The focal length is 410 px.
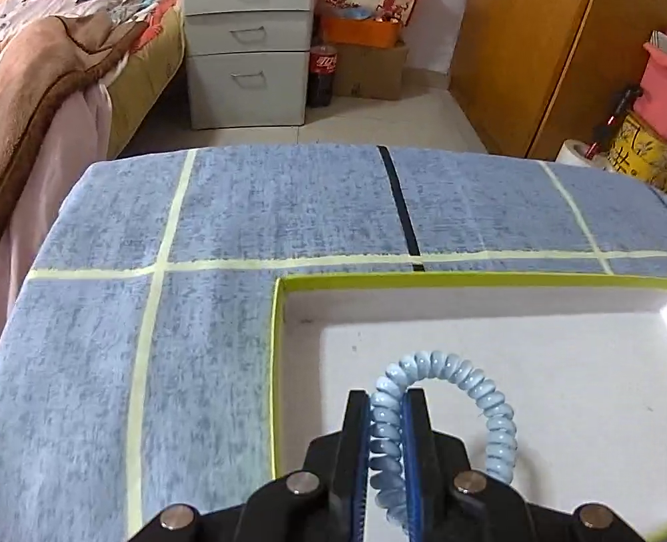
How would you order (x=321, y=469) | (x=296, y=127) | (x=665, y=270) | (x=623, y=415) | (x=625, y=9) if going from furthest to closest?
1. (x=296, y=127)
2. (x=625, y=9)
3. (x=665, y=270)
4. (x=623, y=415)
5. (x=321, y=469)

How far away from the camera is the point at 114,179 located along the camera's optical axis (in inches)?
11.24

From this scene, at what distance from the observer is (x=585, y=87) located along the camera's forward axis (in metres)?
0.847

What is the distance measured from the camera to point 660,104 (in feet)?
2.370

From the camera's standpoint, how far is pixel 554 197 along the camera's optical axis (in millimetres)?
310

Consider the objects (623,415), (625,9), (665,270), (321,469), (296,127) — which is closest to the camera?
(321,469)

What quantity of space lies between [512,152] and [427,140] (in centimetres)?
32.3

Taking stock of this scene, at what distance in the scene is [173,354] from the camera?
19.5 centimetres

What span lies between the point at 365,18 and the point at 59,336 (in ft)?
4.784

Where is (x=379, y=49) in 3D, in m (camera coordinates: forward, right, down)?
(1.347, 0.148, -0.818)

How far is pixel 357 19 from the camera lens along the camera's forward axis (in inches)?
50.13

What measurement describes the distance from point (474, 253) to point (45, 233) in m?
0.527

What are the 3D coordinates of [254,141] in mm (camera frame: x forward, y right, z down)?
(1258, -260, -415)

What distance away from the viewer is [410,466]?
3.13 inches

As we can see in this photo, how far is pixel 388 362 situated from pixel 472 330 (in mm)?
54

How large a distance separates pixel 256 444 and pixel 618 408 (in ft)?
0.650

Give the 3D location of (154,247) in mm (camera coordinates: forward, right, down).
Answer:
(244, -115, -16)

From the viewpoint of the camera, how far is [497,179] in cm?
31.5

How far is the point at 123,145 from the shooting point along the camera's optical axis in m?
0.812

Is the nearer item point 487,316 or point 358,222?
point 487,316

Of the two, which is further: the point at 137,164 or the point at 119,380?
the point at 137,164

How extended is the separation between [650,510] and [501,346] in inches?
5.21

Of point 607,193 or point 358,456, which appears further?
point 607,193
